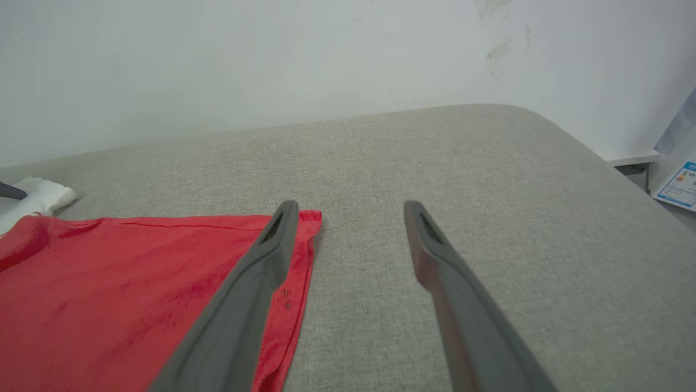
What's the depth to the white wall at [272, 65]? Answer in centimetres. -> about 49.3 centimetres
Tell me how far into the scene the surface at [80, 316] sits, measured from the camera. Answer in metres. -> about 0.171 metres
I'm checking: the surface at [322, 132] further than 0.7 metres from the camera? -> nope
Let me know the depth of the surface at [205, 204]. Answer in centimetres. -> about 24.8 centimetres
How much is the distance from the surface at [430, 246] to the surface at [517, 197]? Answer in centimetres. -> about 19.2 centimetres
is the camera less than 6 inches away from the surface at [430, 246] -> yep
